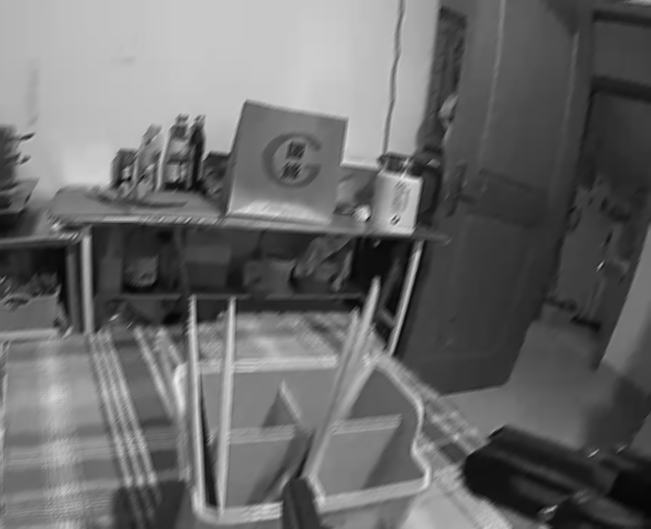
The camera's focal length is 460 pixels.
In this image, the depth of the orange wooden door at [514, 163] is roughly 5.5ft.
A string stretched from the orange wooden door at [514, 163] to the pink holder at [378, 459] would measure 5.4ft.
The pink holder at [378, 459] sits 1.0ft from the camera.
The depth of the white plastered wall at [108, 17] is 4.0ft.
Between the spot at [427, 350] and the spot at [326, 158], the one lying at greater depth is the spot at [427, 350].
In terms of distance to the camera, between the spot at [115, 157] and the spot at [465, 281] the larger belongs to the spot at [465, 281].
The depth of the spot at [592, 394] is 7.8ft.
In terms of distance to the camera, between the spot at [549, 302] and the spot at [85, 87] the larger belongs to the spot at [549, 302].
